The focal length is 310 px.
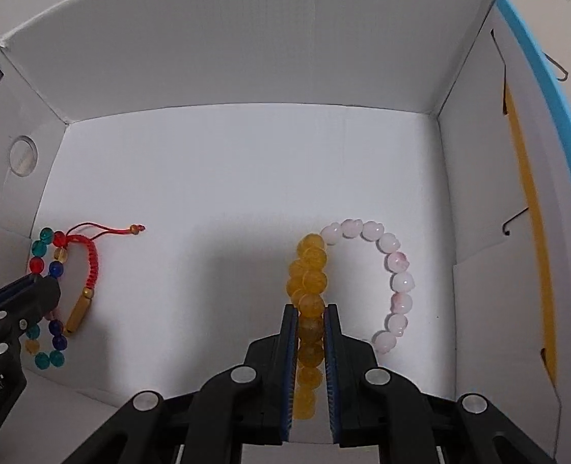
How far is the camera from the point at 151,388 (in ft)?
0.545

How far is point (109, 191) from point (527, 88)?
0.260 metres

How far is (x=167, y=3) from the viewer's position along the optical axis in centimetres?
13.4

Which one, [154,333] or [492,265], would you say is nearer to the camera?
[492,265]

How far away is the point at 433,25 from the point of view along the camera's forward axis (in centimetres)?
13.2

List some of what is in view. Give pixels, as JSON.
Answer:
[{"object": "yellow bead bracelet", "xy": [308, 273]}, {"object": "pink bead bracelet", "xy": [389, 283]}]

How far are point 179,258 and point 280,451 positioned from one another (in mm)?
132

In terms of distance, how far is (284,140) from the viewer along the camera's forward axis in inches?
8.12

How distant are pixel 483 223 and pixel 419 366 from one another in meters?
0.088

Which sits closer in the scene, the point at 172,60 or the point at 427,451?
the point at 427,451

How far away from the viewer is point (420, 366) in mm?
156

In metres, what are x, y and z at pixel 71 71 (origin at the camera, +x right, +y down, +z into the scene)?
(-0.167, -0.122, 0.175)

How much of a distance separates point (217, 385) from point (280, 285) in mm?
108

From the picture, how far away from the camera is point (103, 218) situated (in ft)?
0.664

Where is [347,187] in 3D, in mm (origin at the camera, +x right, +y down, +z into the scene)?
(39, -28, 192)

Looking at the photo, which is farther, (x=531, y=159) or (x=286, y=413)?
(x=531, y=159)

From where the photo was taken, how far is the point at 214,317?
0.176 m

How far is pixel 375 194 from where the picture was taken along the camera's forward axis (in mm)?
189
